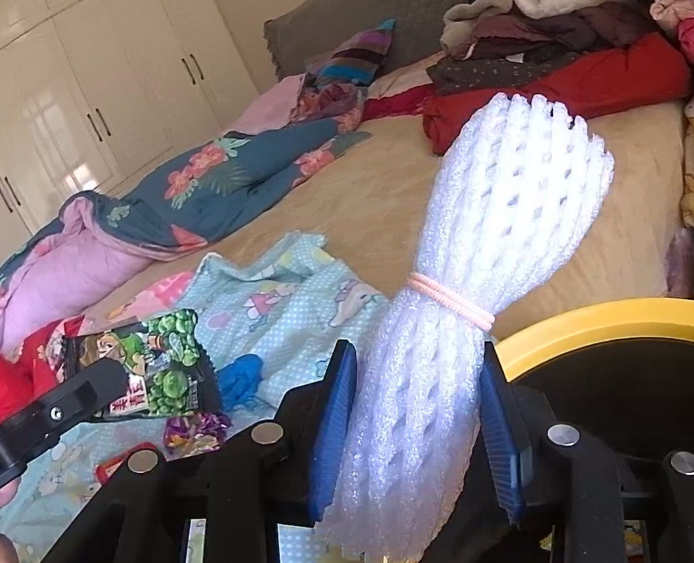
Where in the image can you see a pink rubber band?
(452,305)

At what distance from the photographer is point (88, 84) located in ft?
7.41

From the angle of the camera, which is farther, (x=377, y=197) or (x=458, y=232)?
(x=377, y=197)

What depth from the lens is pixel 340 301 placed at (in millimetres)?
450

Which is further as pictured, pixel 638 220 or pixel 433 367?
pixel 638 220

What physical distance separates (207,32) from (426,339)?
11.049ft

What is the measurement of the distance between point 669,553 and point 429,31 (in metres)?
1.64

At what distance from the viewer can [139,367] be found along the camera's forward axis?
0.565 feet

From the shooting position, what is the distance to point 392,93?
4.363ft

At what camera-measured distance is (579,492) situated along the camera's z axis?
58 mm

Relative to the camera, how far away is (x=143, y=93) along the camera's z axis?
2511 mm

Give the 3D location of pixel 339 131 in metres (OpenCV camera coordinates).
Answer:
(-0.031, -0.453, 1.221)

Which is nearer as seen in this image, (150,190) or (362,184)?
(362,184)

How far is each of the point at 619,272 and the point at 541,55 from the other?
51.8 centimetres

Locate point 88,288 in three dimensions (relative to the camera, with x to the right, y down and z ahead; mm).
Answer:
(-840, 38, 1168)

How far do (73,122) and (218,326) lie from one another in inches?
104.87

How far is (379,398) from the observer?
0.10 metres

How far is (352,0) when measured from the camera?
1555 mm
